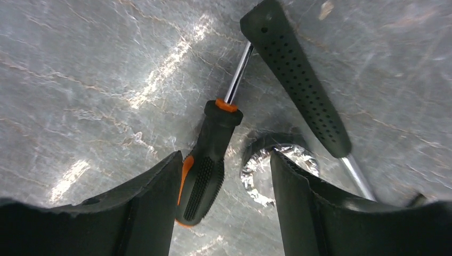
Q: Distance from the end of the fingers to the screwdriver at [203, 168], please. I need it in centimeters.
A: 1.7 centimetres
